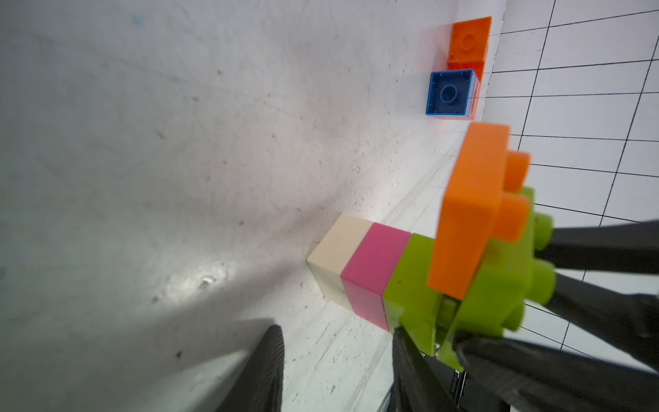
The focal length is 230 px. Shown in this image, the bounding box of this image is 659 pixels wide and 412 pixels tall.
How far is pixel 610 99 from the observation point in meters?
0.463

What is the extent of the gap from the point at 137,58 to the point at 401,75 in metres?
0.135

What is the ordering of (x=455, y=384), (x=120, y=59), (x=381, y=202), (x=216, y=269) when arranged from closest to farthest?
(x=120, y=59) < (x=216, y=269) < (x=381, y=202) < (x=455, y=384)

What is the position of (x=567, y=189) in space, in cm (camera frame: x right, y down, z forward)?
(49.5, -3.7, 50.4)

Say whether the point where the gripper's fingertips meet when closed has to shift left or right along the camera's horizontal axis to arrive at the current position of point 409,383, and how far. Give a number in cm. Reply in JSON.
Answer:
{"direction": "right", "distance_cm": 2.1}

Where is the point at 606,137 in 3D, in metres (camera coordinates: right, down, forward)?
(0.540, -0.133, 0.468)

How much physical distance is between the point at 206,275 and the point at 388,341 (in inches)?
9.31

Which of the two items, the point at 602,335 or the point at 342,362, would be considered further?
the point at 342,362

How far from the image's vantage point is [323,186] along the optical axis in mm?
103

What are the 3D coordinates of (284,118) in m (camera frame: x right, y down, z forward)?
(-0.019, -0.028, 0.078)

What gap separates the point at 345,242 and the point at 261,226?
0.040 m

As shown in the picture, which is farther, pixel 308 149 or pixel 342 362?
pixel 342 362

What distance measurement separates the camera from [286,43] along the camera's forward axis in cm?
7.2

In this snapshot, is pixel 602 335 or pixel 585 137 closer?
pixel 602 335

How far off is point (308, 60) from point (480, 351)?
101 mm

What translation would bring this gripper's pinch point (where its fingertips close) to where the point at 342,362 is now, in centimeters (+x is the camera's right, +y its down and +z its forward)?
(0.1, 5.1, 6.6)

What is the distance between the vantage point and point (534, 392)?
5.9 cm

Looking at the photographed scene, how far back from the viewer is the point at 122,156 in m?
0.047

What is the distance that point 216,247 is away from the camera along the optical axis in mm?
68

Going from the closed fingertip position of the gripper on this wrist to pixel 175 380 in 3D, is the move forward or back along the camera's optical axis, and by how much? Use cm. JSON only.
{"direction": "back", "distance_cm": 3.0}

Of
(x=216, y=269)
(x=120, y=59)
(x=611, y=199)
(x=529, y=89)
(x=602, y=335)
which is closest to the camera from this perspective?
(x=120, y=59)

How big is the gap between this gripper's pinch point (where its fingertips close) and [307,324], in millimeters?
27

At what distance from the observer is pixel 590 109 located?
478mm

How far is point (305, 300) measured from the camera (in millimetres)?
110

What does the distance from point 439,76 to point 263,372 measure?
22.1 centimetres

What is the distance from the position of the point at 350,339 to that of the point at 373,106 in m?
0.146

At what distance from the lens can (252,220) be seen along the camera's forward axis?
7.6 centimetres
